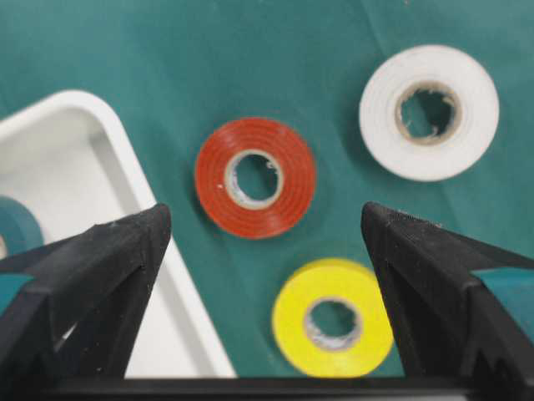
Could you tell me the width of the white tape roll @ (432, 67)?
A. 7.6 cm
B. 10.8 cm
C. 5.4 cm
A
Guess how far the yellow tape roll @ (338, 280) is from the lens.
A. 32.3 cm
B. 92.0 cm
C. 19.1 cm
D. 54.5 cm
A
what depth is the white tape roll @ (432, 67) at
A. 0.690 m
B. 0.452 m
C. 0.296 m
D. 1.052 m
C
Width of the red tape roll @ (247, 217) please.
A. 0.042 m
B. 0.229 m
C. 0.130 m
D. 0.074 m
D
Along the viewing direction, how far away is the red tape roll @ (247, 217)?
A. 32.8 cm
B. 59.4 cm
A
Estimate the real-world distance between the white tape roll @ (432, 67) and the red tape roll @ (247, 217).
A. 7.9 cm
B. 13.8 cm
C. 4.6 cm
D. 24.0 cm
B
